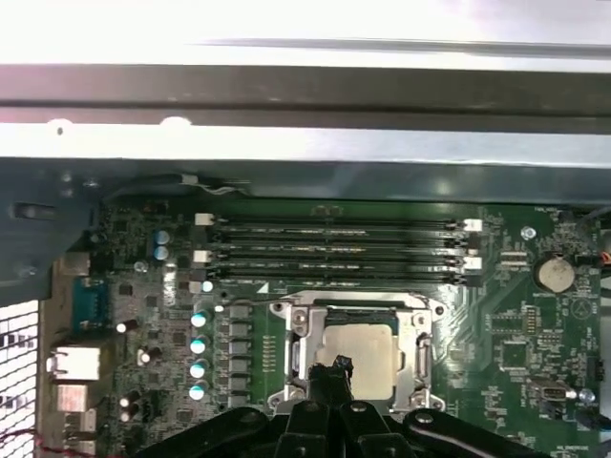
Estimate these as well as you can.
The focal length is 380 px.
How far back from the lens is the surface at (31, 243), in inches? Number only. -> 5.8
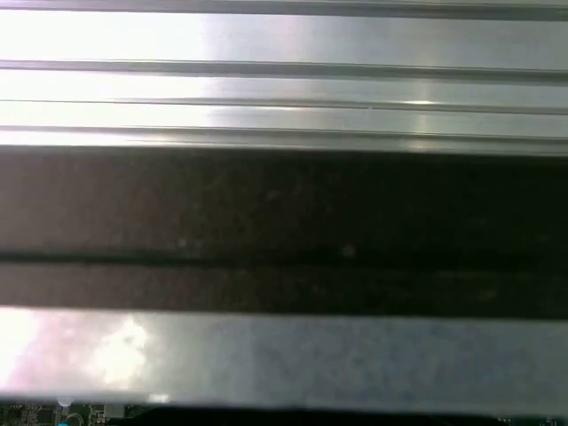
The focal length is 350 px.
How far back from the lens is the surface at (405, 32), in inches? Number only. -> 8.0
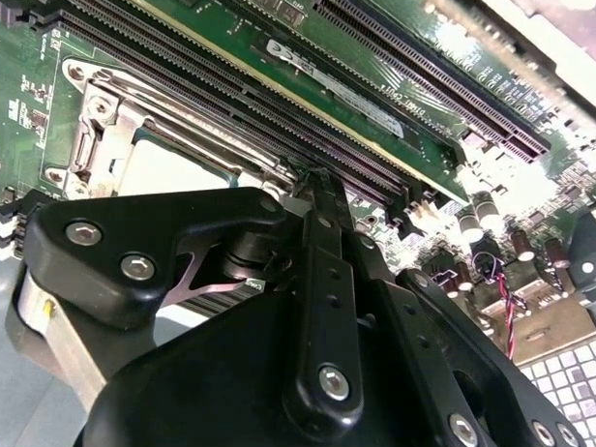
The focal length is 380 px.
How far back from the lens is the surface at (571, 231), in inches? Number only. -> 6.3
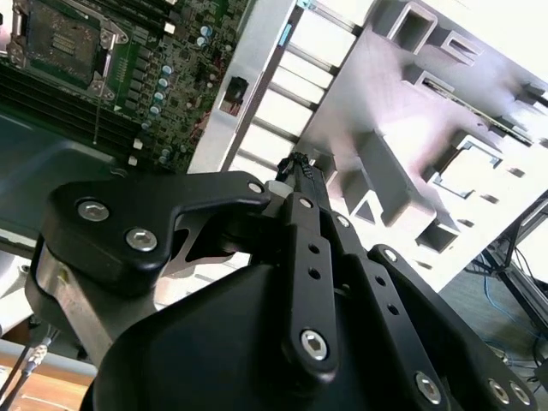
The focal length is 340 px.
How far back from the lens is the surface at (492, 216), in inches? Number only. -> 16.3
